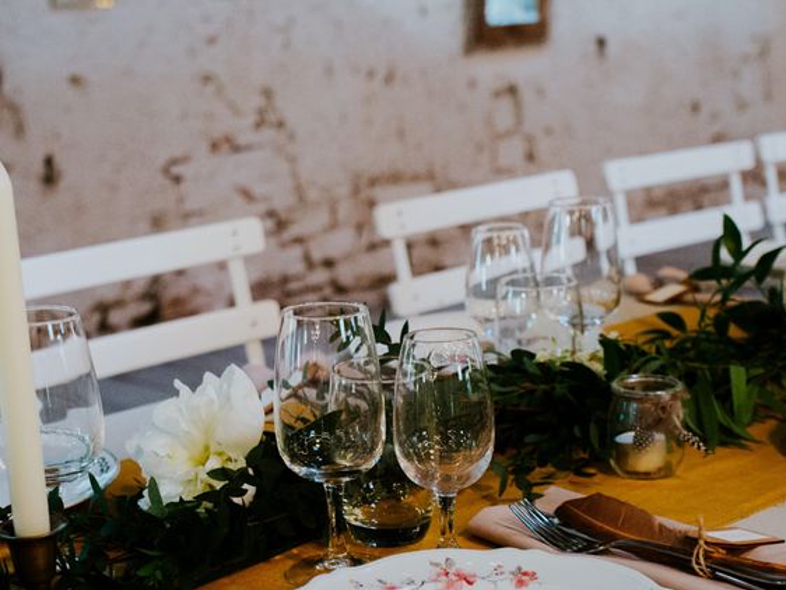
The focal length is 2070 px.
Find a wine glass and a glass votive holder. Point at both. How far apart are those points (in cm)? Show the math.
Wine glass: pixel (326, 408), depth ≈ 126.2 cm
Glass votive holder: pixel (646, 425), depth ≈ 145.9 cm
Offset across the image ≈ 20.6 cm
Depth offset = 145.9 - 126.2 = 19.7 cm
Straight-line distance = √(offset across the image² + depth offset²) = √(20.6² + 19.7²) = 28.5 cm
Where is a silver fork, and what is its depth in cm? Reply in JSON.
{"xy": [649, 552], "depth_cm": 130.0}
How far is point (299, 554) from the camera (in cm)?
134.4
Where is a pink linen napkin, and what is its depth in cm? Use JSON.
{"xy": [691, 585], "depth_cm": 125.9}
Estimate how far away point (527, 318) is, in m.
1.62
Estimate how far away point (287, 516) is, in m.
1.33
